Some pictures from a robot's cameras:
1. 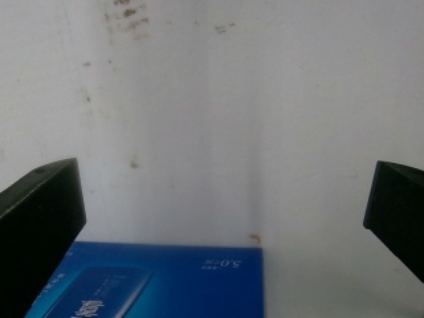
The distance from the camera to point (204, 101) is 24.7 cm.
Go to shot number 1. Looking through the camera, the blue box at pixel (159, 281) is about 22.9 cm away.
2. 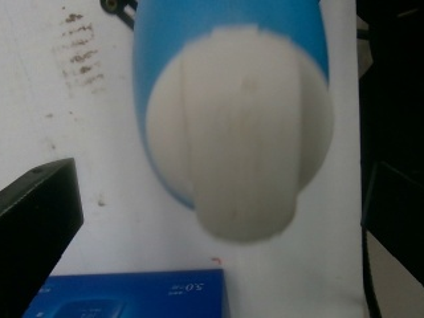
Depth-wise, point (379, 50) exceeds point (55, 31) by 8.7 cm.
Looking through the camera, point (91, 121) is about 27.0 cm away.
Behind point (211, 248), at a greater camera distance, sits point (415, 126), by 4.8 cm.
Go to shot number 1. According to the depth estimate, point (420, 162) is 23.4 cm from the camera.
